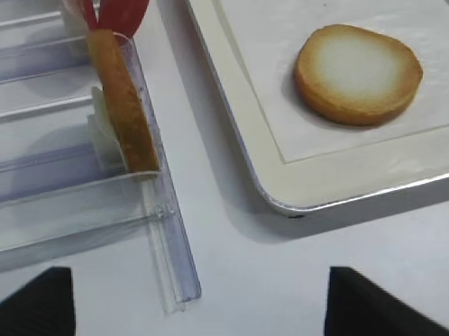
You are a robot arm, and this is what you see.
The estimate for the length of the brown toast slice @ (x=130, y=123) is 9 centimetres.
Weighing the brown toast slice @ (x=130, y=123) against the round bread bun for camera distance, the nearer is the brown toast slice.
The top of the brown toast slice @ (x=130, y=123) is 10 centimetres above the tabletop.
